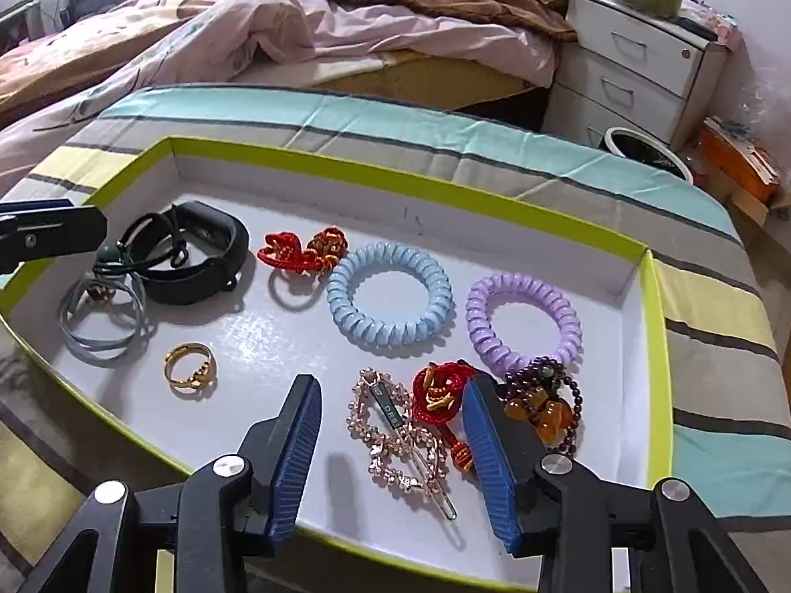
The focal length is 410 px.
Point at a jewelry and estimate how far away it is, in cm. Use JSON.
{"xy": [397, 256], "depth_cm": 19.0}
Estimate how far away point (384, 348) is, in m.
0.16
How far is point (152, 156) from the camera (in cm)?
21.2
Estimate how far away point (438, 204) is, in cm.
19.5
